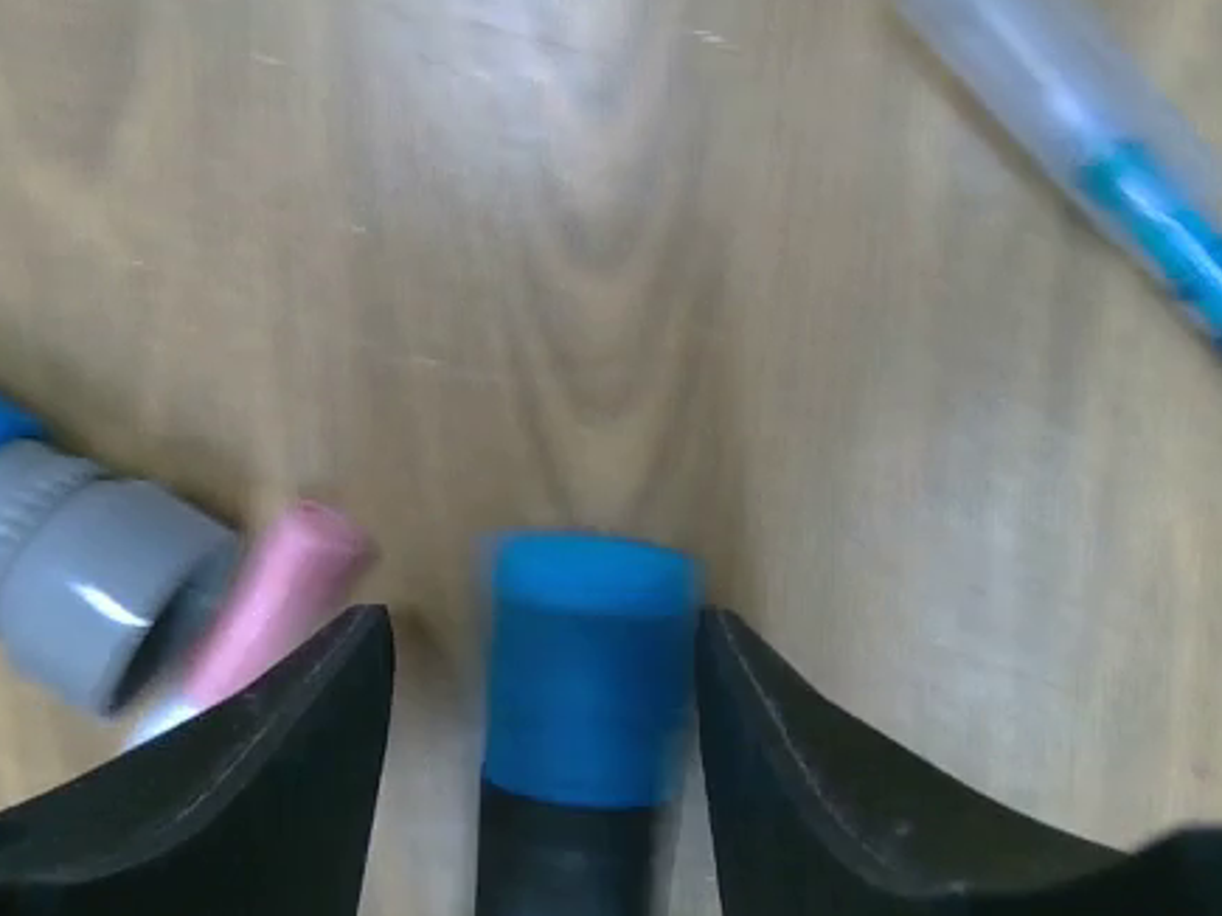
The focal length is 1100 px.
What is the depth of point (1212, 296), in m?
0.131
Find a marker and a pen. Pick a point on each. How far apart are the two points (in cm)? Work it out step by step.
Marker: pixel (591, 656), depth: about 13.4 cm
Pen: pixel (990, 4), depth: about 12.8 cm
Offset across the image: about 9.0 cm
Depth offset = 13.4 - 12.8 = 0.6 cm
Total distance = sqrt(offset across the image^2 + depth offset^2) = sqrt(9.0^2 + 0.6^2) = 9.0 cm
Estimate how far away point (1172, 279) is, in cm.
13.3
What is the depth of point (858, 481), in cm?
14.7
